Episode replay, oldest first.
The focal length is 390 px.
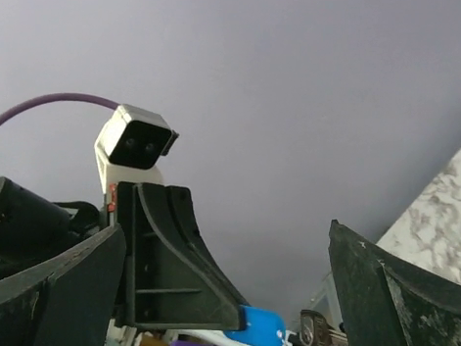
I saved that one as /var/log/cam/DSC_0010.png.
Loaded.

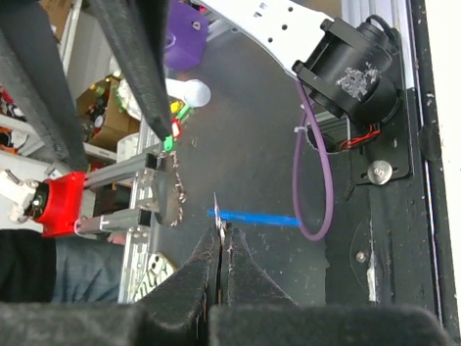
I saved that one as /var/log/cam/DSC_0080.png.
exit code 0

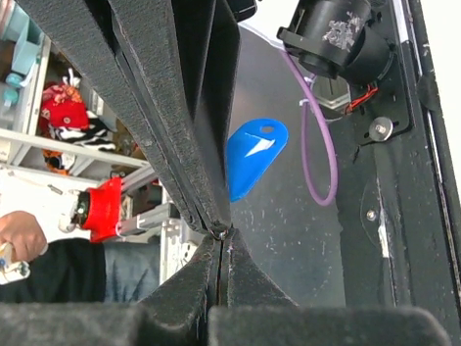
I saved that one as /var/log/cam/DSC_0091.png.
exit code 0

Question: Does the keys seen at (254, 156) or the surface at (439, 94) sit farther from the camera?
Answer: The surface at (439, 94).

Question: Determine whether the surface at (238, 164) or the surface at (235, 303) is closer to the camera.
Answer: The surface at (235, 303).

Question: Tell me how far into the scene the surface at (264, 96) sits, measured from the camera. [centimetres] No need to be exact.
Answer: 64cm.

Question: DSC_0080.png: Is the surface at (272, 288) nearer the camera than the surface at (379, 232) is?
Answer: Yes.

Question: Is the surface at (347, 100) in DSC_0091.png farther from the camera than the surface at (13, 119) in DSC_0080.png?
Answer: No.

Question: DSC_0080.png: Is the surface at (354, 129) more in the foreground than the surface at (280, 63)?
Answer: No.

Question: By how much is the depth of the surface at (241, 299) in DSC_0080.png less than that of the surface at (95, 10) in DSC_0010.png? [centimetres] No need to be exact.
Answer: 54cm.

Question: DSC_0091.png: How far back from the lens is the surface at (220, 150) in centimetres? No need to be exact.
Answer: 13cm.

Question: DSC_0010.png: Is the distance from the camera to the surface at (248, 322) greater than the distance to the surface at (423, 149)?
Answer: No.

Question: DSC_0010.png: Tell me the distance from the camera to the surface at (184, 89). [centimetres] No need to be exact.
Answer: 66cm.

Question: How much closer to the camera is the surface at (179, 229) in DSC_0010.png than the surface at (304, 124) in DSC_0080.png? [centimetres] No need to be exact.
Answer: 27cm.

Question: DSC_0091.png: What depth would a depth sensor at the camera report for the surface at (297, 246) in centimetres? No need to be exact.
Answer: 52cm.

